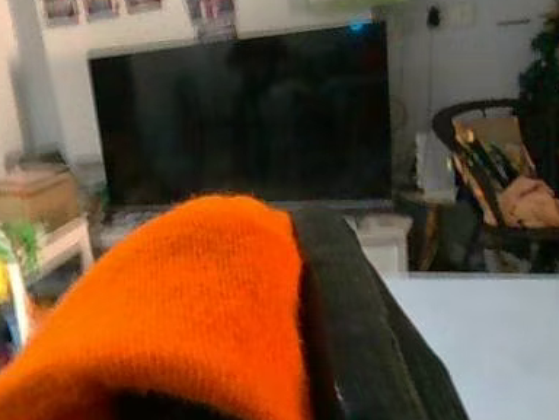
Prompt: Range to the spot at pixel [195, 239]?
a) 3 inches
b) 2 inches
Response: a

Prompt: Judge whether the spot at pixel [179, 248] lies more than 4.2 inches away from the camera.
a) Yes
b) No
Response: b

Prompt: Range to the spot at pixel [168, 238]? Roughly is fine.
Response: 3 inches

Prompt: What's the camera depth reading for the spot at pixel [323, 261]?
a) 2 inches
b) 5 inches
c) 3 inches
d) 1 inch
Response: c

